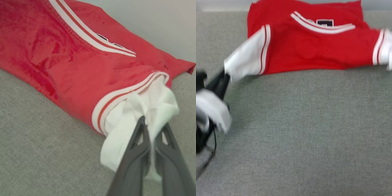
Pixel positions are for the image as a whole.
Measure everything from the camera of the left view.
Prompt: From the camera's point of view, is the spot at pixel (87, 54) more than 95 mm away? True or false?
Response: true

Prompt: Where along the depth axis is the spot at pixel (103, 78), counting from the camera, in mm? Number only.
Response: 188

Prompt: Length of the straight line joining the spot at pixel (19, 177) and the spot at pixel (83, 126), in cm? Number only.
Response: 7.3

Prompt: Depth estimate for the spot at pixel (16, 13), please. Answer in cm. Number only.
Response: 28.1

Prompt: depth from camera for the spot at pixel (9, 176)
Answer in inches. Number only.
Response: 7.3

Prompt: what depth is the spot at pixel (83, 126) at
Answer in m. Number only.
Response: 0.213

